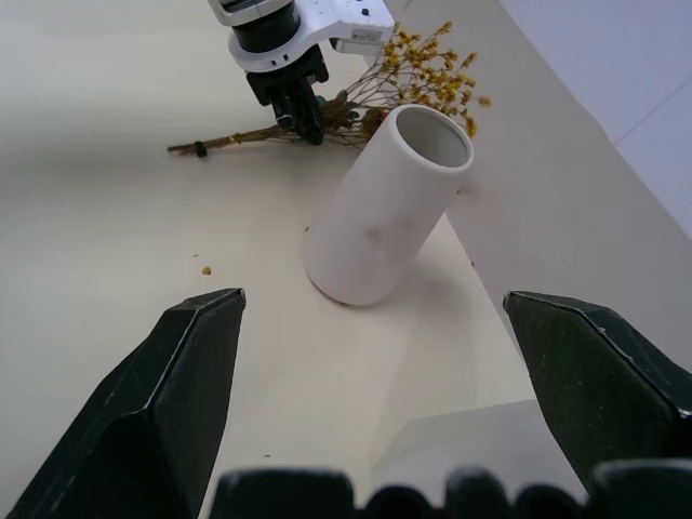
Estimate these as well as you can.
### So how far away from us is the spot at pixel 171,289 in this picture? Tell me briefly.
292 mm.

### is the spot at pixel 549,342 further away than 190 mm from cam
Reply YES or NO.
NO.

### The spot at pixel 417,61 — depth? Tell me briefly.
Roughly 416 mm from the viewpoint.

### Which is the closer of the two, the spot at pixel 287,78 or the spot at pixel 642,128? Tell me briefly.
The spot at pixel 287,78.

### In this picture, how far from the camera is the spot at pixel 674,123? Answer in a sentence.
It's roughly 574 mm from the lens.

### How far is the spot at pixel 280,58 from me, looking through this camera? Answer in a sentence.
Its depth is about 302 mm.

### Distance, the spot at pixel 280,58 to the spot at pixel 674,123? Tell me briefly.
Best guess: 568 mm.

